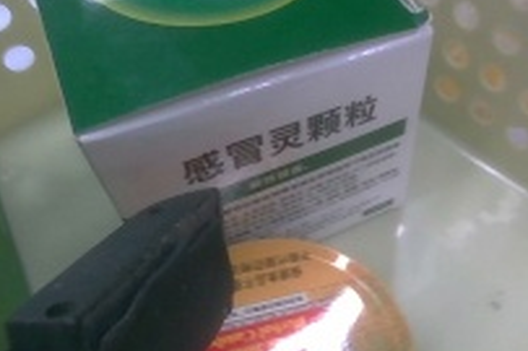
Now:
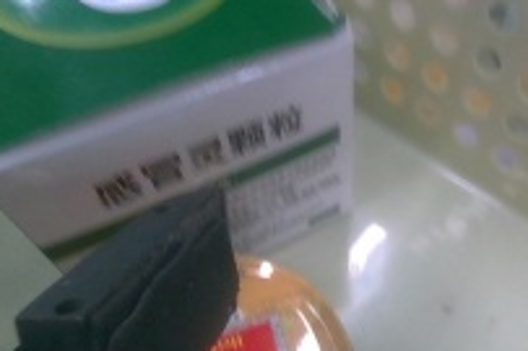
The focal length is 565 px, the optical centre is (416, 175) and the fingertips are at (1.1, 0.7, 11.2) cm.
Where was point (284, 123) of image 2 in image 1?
[359, 111]
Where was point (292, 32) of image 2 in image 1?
[375, 22]
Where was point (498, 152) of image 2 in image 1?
out of view
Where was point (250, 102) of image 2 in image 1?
[332, 88]
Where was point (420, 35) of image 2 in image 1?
[481, 36]
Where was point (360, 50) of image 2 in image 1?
[433, 45]
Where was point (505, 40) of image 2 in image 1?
out of view
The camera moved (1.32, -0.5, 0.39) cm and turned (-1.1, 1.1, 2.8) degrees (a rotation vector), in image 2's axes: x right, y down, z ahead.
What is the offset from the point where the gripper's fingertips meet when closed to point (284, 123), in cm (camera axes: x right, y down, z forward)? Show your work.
Match in image 1: (359, 111)
Lens distortion: small
Without the rotation = (359, 111) rotated by (1.1, -1.1, -2.8) degrees = (345, 103)
Shift in x = 345 - 284 = 61 px
Pixels from centre = 345 - 416 = -71 px
Depth = (focal length * move right - pixels from centre * move ahead) / shift = (565 * 1.32 - (-71) * 0.39) / 61 = (745.8 - (-27.69)) / 61 = 773.49 / 61 = 12.7 cm
Right of the camera = (x - centre x) * depth / focal length = (284 - 416) * 12.7 / 565 = -3.0 cm
Down from the camera = (y - centre y) * depth / focal length = (123 - 175) * 12.7 / 565 = -1.2 cm
From the fingertips = (right, down, depth) - fingertips = (-3.0, -1.2, 12.7) - (1.1, 0.7, 11.2) = (-4.1, -1.9, 1.5) cm
Is that point where the fingertips would close? no
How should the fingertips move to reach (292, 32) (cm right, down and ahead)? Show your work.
Match in image 1: (375, 22)
Lens distortion: small
Without the rotation = (375, 22) rotated by (1.1, -1.1, -2.8) degrees = (356, 12)
Shift in x = 356 - 292 = 64 px
Pixels from centre = 356 - 416 = -60 px
Depth = (focal length * move right - pixels from centre * move ahead) / shift = (565 * 1.32 - (-60) * 0.39) / 64 = (745.8 - (-23.4)) / 64 = 769.2 / 64 = 12.0 cm
Right of the camera = (x - centre x) * depth / focal length = (292 - 416) * 12.0 / 565 = -2.6 cm
Down from the camera = (y - centre y) * depth / focal length = (32 - 175) * 12.0 / 565 = -3.0 cm
From the fingertips = (right, down, depth) - fingertips = (-2.6, -3.0, 12.0) - (1.1, 0.7, 11.2) = (-3.7, -3.7, 0.8) cm
Is that point where the fingertips would close? no
